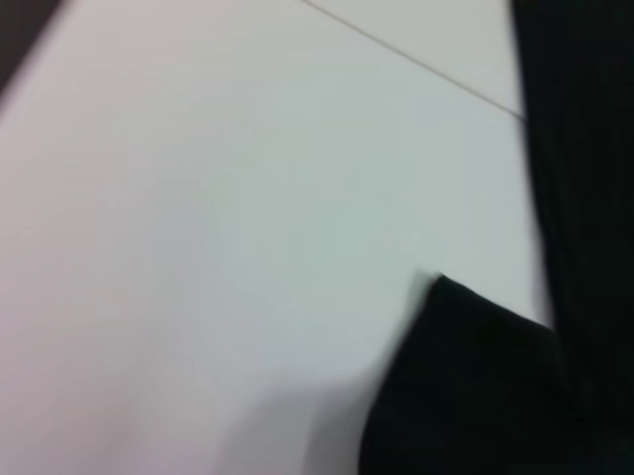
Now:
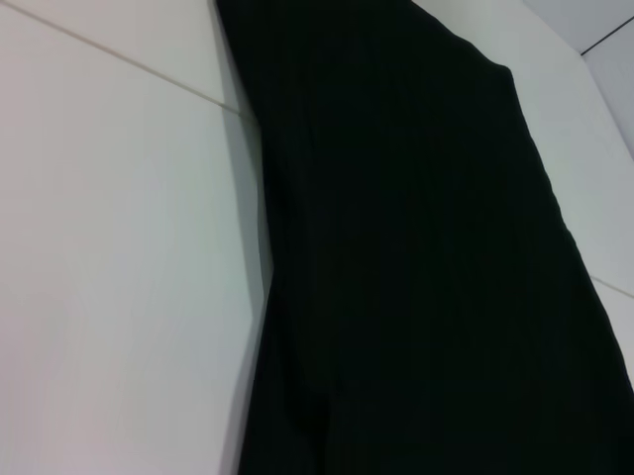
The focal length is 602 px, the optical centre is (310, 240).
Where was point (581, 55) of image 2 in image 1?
out of view
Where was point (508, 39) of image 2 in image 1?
out of view
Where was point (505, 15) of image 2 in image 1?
out of view
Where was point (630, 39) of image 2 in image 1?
out of view
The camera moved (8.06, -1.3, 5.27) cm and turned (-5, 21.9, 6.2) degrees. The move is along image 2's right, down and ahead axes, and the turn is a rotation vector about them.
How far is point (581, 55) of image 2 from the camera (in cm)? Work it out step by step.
Match in image 1: out of view, so can't triangulate
Estimated depth ~ 107.3 cm
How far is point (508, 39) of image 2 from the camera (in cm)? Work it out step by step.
Match in image 1: out of view, so can't triangulate
Estimated depth ~ 83.3 cm
